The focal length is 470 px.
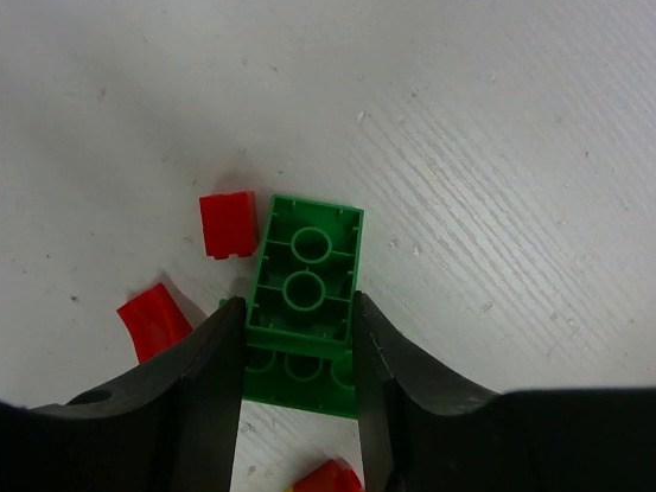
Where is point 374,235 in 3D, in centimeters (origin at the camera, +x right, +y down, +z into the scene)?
(1.6, -0.4, 16.7)

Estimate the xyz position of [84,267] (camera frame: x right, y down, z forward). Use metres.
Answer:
(-0.088, 0.008, 0.167)

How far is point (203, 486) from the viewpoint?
0.086m

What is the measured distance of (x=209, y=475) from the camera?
0.091 meters

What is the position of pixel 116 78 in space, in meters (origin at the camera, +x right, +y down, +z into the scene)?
(-0.072, -0.057, 0.157)

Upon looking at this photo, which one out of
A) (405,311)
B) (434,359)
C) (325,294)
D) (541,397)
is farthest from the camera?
(405,311)

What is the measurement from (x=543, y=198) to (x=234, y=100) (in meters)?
0.113

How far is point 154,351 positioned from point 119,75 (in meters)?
0.095

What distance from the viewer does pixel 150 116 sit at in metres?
0.159

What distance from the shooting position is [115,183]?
16.2cm

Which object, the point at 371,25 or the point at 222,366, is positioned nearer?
the point at 222,366

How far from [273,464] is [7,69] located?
17.2 cm

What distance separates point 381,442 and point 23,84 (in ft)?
0.538

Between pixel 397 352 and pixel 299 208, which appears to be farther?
pixel 299 208

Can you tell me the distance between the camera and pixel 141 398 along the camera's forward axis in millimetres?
71

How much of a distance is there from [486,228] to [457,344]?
4.4 cm

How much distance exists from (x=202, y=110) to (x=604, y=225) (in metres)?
0.147

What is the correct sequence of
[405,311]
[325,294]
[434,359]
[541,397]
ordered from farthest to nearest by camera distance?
[405,311] > [325,294] > [434,359] > [541,397]

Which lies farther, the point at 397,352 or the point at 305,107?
the point at 305,107

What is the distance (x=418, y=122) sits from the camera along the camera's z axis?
161mm

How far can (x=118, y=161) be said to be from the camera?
16.1 cm

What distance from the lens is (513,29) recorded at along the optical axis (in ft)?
0.515

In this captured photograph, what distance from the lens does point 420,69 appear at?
15.8 cm
